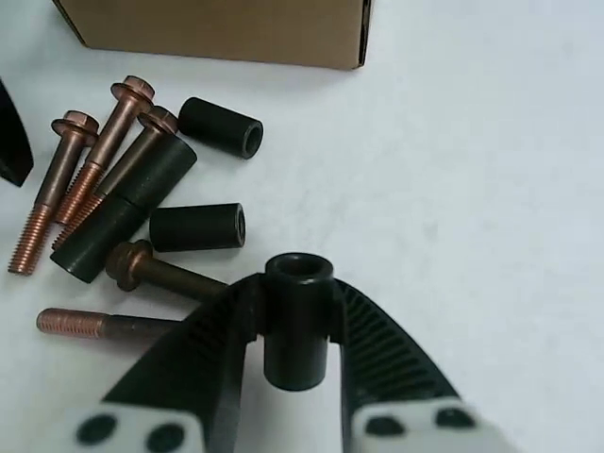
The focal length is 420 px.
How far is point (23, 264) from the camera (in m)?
0.17
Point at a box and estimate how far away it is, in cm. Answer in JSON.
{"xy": [218, 33], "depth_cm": 20.4}
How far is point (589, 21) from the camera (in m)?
0.23
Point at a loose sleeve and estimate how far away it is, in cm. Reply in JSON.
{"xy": [196, 227], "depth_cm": 16.7}
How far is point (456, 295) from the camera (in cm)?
16.6
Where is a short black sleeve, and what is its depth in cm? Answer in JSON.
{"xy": [297, 316], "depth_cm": 11.8}
